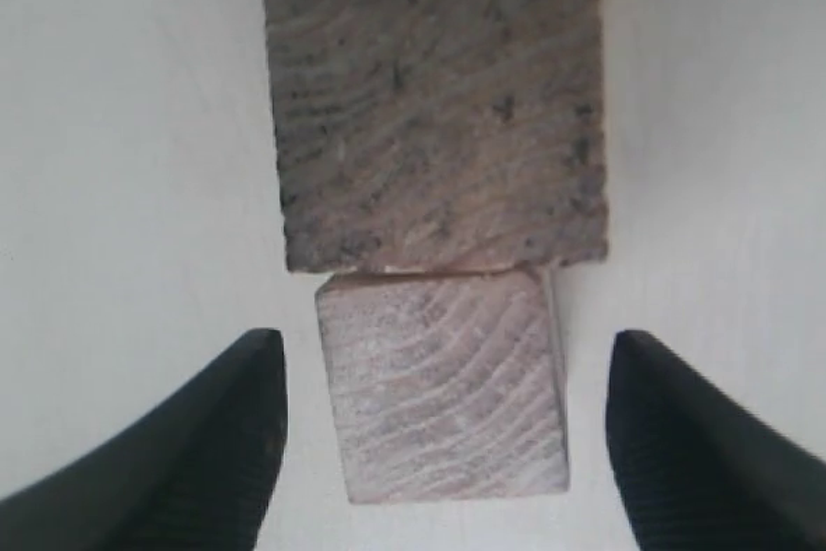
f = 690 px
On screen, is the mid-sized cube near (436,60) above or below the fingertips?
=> In the photo, the mid-sized cube near (436,60) is above the fingertips.
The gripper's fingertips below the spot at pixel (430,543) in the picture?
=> No.
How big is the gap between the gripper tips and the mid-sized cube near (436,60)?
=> About 55 millimeters.
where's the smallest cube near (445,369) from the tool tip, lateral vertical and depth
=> 0 millimeters to the right, 6 millimeters up and 8 millimeters back in the hand's frame.
